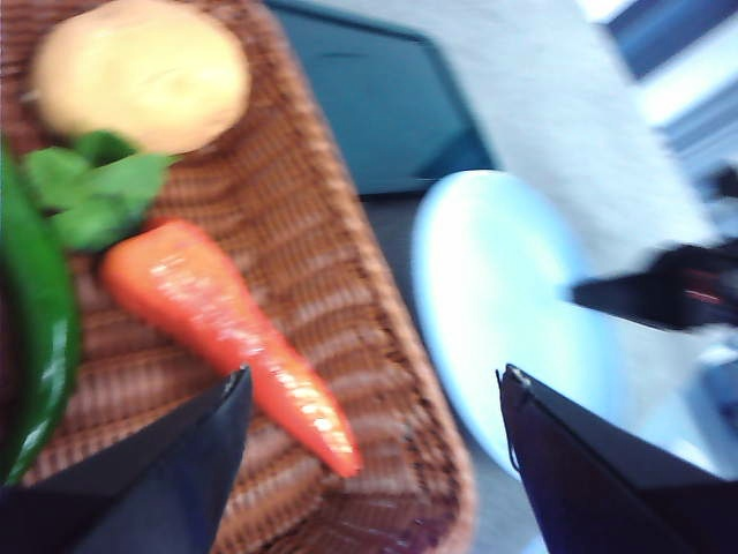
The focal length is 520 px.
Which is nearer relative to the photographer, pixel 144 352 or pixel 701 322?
pixel 144 352

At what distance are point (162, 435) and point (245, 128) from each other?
0.23 m

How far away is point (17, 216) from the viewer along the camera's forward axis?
0.19 metres

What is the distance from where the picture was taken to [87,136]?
20.5 cm

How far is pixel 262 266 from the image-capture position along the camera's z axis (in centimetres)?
27.5

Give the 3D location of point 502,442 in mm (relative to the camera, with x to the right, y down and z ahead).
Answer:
(83, 110, 351)

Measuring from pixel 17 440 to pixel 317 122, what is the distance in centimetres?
18.8

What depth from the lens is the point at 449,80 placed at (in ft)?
1.67

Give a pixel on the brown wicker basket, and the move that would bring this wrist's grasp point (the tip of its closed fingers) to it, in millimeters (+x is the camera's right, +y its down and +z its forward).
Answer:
[388,347], offset (4, 4, 124)

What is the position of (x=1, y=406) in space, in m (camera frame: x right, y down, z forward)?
(-0.133, 0.046, 0.185)

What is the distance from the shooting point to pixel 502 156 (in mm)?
516

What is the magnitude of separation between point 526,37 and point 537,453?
71.2 cm

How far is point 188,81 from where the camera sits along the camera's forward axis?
22.0 centimetres

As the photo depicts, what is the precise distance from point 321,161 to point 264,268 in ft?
0.21

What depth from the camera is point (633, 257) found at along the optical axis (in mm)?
616

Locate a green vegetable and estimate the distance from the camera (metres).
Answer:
(34, 336), 0.185 metres

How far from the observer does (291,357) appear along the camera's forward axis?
9.31 inches

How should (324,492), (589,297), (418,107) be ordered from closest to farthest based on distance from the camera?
(324,492) → (589,297) → (418,107)

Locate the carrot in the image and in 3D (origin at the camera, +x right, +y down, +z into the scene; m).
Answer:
(220, 323), at (-0.065, 0.019, 0.218)

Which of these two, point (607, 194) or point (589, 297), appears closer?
point (589, 297)

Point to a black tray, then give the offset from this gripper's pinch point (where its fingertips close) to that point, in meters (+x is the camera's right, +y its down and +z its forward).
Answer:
(381, 104), offset (0.002, -0.169, 0.298)
